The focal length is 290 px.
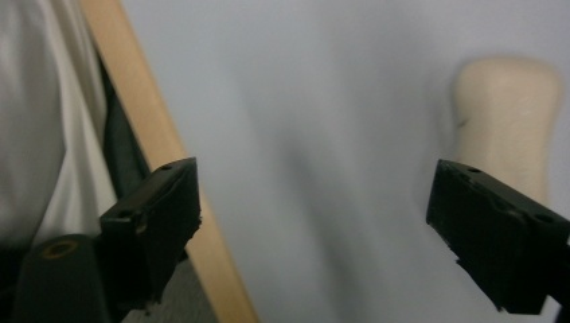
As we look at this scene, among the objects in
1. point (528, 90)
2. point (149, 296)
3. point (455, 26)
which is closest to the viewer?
point (149, 296)

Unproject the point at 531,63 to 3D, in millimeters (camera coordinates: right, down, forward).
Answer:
(124, -49, 146)

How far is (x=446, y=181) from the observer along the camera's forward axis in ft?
0.29

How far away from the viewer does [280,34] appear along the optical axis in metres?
0.18

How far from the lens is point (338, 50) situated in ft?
0.58

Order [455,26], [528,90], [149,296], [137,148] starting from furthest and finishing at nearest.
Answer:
[137,148] → [455,26] → [528,90] → [149,296]

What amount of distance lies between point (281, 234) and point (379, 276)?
66 mm

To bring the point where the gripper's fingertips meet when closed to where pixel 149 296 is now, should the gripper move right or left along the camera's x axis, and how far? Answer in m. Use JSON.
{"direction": "left", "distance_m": 0.039}

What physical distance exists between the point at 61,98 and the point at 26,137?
0.04 m

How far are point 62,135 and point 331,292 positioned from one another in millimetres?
224

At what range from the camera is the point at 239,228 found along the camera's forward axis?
0.605 feet

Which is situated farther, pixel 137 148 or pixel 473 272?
pixel 137 148

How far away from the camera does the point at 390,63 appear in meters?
0.17

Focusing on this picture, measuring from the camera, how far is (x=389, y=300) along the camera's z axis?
182mm

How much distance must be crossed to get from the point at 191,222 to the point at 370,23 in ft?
0.51

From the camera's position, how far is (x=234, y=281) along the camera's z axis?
18.6cm

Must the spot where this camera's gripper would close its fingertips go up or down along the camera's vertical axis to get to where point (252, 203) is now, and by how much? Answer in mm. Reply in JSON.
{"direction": "down", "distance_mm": 20}

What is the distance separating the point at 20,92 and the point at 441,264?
0.990 feet

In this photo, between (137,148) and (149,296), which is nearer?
(149,296)

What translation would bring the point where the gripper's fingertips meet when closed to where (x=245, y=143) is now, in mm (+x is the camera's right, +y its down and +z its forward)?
(-33, -18, 69)

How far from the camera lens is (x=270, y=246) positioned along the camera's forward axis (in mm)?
184

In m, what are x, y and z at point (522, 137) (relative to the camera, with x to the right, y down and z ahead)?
(0.117, -0.011, 0.143)

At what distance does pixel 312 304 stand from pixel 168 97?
0.520 ft

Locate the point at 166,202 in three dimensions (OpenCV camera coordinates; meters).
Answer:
(-0.030, 0.010, 0.074)

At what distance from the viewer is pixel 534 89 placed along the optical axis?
0.14m

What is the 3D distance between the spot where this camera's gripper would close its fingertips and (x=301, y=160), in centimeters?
6.8
